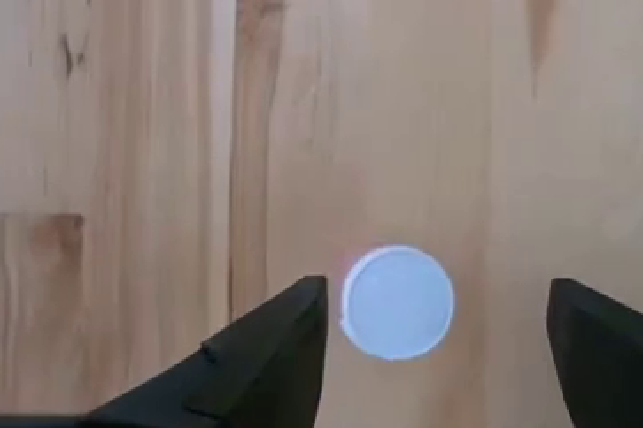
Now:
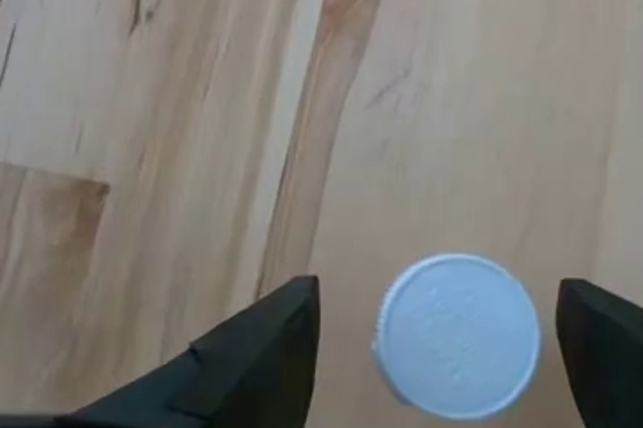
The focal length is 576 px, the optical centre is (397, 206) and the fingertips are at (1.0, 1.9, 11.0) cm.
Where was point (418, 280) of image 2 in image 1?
[367, 271]
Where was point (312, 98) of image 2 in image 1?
[243, 111]
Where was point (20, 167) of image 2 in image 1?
out of view
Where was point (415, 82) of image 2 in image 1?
[327, 85]
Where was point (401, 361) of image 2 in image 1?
[362, 333]
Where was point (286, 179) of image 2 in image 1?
[233, 186]
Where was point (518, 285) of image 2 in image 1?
[435, 262]
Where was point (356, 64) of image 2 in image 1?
[274, 76]
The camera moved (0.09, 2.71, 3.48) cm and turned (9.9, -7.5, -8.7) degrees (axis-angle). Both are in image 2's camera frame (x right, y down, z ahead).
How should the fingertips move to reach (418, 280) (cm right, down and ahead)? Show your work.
Same point in image 1: (367, 271)
Lens distortion: small
With the camera's turn undone = (367, 271) rotated by (-9.9, 7.5, 8.7) degrees = (425, 375)
Shift in y = 375 - 280 = 95 px
Pixels from centre = 375 - 206 = 169 px
Depth = (focal length × move down - pixels from centre × move ahead) / shift = (576 × 2.71 - 169 × 3.48) / 95 = (1560.96 - 588.12) / 95 = 972.84 / 95 = 10.2 cm
Right of the camera = (x - centre x) × depth / focal length = (418 - 397) × 10.2 / 576 = 0.4 cm
Down from the camera = (y - centre y) × depth / focal length = (280 - 206) × 10.2 / 576 = 1.3 cm
Offset = (right, down, depth) - fingertips = (0.4, 1.3, 10.2) - (1.0, 1.9, 11.0) = (-0.6, -0.6, -0.8) cm
If I closed now, would that point be between the fingertips? yes
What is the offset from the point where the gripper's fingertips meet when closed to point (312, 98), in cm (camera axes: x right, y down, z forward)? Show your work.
Same point in image 1: (243, 111)
Lens distortion: small
With the camera's turn undone = (243, 111) rotated by (-9.9, 7.5, 8.7) degrees = (331, 197)
Shift in y = 197 - 98 = 99 px
Pixels from centre = 197 - 206 = -9 px
Depth = (focal length × move down - pixels from centre × move ahead) / shift = (576 × 2.71 - (-9) × 3.48) / 99 = (1560.96 - (-31.32)) / 99 = 1592.28 / 99 = 16.1 cm
Right of the camera = (x - centre x) × depth / focal length = (312 - 397) × 16.1 / 576 = -2.4 cm
Down from the camera = (y - centre y) × depth / focal length = (98 - 206) × 16.1 / 576 = -3.0 cm
Offset = (right, down, depth) - fingertips = (-2.4, -3.0, 16.1) - (1.0, 1.9, 11.0) = (-3.4, -4.9, 5.1) cm
If I closed now, would that point be between the fingertips? no
